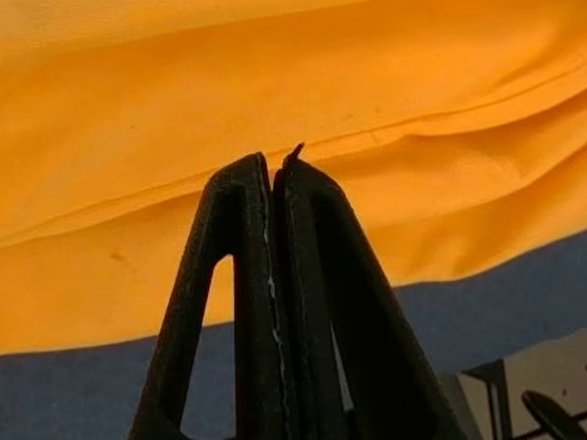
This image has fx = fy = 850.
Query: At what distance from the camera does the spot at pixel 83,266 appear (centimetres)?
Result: 19.4 cm
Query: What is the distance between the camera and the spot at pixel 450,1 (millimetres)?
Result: 216 mm
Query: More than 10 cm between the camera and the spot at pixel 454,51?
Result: yes
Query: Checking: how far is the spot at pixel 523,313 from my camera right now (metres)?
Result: 0.303 m
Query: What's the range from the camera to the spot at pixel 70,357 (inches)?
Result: 8.2 in
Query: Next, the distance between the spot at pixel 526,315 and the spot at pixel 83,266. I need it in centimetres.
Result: 17.2 cm
